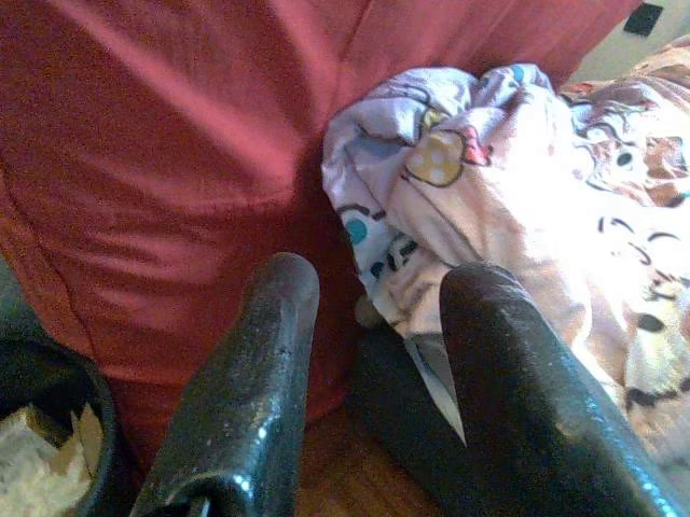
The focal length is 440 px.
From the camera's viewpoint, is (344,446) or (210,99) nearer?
(210,99)

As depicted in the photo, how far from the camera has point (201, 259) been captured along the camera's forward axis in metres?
0.434

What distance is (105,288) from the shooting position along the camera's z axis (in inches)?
15.68

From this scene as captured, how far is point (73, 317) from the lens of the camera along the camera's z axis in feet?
1.368

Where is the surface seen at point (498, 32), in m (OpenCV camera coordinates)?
(0.197, -0.286, 0.550)

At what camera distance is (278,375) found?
2.43 inches

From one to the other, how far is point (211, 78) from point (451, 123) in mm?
240

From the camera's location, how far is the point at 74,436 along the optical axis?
0.538m

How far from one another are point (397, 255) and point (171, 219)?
0.724ft

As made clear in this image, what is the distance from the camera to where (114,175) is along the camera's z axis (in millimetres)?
323

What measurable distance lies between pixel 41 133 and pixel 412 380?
1.476 ft

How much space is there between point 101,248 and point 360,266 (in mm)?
240

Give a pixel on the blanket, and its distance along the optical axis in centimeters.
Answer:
(485,183), 37.9 centimeters

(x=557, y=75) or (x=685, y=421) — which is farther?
(x=557, y=75)

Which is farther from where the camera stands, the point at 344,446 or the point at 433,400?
the point at 344,446

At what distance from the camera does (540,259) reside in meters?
0.355

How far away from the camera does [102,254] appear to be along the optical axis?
0.373 meters

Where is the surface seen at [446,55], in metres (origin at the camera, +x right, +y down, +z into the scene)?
(0.128, -0.251, 0.538)
